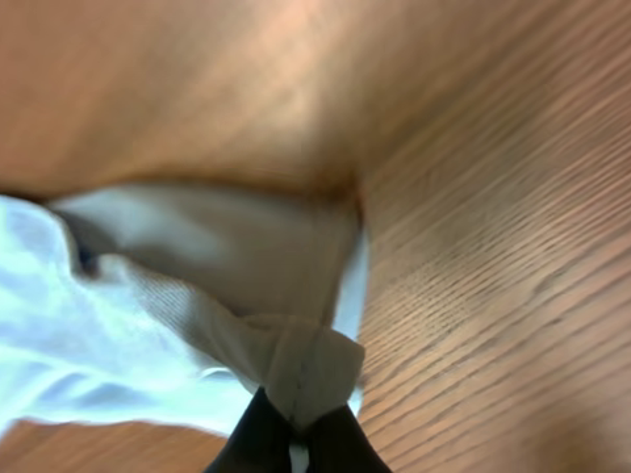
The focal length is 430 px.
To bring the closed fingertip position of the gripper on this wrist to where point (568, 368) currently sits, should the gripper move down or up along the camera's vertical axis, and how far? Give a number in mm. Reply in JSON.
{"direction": "down", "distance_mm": 31}

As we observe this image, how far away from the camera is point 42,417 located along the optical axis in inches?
9.83

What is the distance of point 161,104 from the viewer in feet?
0.612

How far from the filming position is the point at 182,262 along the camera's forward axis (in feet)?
0.662

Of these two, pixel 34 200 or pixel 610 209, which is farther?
pixel 34 200

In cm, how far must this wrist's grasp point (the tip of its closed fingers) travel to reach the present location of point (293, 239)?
10.8

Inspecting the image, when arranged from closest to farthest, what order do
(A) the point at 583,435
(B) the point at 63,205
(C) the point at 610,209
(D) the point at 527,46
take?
1. (D) the point at 527,46
2. (C) the point at 610,209
3. (B) the point at 63,205
4. (A) the point at 583,435

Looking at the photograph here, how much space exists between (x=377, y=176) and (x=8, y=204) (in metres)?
0.183

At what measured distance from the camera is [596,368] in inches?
8.37

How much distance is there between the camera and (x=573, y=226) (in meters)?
0.187

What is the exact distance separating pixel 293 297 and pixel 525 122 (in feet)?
0.409

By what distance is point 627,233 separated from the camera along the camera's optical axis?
18.6 cm

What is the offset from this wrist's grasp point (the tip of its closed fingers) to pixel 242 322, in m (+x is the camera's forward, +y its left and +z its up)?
(0.112, 0.031, -0.007)

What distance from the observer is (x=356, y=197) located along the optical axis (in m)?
0.193

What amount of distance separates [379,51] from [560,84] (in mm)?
71

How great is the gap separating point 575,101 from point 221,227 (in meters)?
0.155

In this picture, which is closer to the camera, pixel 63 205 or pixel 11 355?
pixel 63 205

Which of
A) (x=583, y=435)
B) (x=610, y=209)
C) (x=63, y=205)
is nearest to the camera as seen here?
(x=610, y=209)

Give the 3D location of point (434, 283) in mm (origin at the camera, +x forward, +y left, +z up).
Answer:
(205, -56, -22)

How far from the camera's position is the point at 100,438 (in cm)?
27.4

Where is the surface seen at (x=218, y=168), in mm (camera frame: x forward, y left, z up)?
(195, 45, 31)

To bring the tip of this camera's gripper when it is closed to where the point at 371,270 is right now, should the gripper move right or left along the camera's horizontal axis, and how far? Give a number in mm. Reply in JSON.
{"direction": "right", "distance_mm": 31}

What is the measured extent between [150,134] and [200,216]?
44mm

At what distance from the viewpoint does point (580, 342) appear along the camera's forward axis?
208 mm

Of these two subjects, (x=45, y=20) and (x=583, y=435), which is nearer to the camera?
(x=45, y=20)

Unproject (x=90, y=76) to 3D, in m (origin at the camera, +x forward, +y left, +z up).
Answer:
(0.185, 0.101, 0.071)

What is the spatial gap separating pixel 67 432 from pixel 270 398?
0.274 meters
